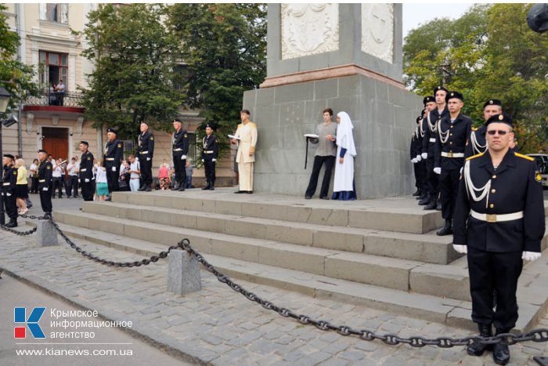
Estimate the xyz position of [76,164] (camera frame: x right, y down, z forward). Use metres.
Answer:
(-10.05, -0.92, 22.92)

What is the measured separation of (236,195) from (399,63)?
5.01 metres

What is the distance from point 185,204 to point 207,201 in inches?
29.8

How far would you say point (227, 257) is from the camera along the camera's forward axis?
7348 millimetres

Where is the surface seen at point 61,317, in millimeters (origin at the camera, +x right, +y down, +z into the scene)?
(-2460, 1549, 5219)

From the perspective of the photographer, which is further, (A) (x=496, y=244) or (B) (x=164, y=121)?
(B) (x=164, y=121)

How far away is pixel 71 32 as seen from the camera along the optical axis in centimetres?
2655

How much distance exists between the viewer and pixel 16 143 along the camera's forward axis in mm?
25938

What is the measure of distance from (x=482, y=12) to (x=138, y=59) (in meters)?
29.9

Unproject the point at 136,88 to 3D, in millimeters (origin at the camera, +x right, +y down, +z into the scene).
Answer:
(-7907, -5452, 25953)

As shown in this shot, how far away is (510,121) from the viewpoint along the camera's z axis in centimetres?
409

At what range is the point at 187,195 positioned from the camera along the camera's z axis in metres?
10.5

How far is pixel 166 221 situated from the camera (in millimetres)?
9375

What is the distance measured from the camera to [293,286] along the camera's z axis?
579cm

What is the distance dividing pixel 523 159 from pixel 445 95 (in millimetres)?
2964

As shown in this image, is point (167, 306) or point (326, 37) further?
point (326, 37)

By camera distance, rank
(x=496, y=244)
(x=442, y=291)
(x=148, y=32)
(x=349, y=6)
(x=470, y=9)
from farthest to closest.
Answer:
(x=470, y=9), (x=148, y=32), (x=349, y=6), (x=442, y=291), (x=496, y=244)

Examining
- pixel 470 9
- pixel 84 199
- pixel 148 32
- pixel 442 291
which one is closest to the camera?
pixel 442 291

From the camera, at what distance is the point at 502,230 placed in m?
3.88

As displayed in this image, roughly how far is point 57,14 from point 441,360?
100 feet

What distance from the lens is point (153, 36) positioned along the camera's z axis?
26453mm

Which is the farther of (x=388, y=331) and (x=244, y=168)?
(x=244, y=168)

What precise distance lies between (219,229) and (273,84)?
4.08 metres
